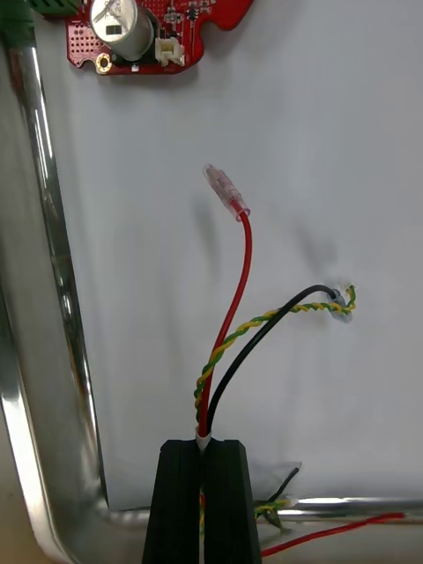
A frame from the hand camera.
Which of these two is further from the camera: the surface at (x=264, y=423), the surface at (x=33, y=32)?
A: the surface at (x=264, y=423) B: the surface at (x=33, y=32)
Answer:
A
Report the depth value at the metal tray at (x=43, y=264).
A: 8.4 cm B: 24.1 cm C: 4.9 cm D: 14.2 cm
Answer:
D
Is the surface at (x=254, y=300) at less than 6 cm from the camera?
A: Yes B: No
Answer:
B
What is the true 3D distance from the metal tray at (x=43, y=264) to the surface at (x=261, y=201)?
A: 9.2 cm B: 4.7 cm C: 2.4 cm D: 1.2 cm
Answer:
A
Depth to the surface at (x=261, y=201), please.
A: 13.9 cm B: 7.0 cm C: 3.5 cm D: 27.4 cm
Answer:
A
Distance, the surface at (x=73, y=193) to the surface at (x=254, y=300)?
A: 27.3 cm B: 15.4 cm C: 8.7 cm
Answer:
C
Distance of the surface at (x=357, y=311) from the lens?
A: 1.6 cm B: 3.3 cm C: 7.0 cm D: 14.8 cm
Answer:
D
